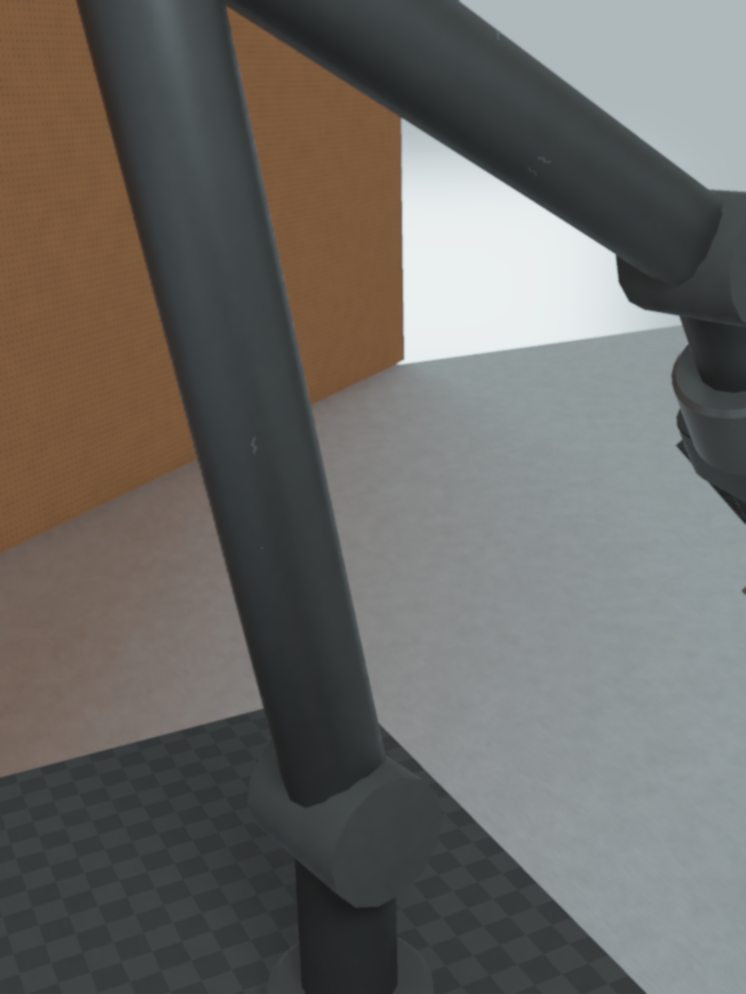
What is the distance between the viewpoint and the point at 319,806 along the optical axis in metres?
0.48

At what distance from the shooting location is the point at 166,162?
0.37 meters

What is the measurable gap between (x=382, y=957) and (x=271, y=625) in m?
0.18

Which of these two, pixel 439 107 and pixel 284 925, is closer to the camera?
pixel 439 107

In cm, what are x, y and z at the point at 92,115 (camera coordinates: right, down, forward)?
(-78.8, -107.2, 328.2)

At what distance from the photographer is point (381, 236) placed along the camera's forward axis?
16.139 feet

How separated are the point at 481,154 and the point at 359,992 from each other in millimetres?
363

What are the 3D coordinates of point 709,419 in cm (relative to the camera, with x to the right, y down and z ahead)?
(16.8, -3.9, 58.2)

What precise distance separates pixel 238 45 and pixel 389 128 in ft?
3.73

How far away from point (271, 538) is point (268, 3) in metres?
0.18

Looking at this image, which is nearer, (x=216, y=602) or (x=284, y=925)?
(x=284, y=925)

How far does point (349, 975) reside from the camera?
51.7 centimetres

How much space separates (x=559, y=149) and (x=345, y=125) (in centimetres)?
428.9

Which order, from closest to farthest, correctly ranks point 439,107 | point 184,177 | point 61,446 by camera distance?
1. point 184,177
2. point 439,107
3. point 61,446

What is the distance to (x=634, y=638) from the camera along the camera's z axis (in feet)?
8.62

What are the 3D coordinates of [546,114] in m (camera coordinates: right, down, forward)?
(0.065, -0.144, 0.439)

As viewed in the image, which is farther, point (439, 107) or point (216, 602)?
point (216, 602)

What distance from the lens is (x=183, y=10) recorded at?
353mm

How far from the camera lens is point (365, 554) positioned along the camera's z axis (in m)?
3.13

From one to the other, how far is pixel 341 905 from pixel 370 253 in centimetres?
451.1

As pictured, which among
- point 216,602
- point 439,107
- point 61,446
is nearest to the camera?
point 439,107

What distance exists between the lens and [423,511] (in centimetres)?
343.4

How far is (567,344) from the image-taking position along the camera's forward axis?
5526 mm
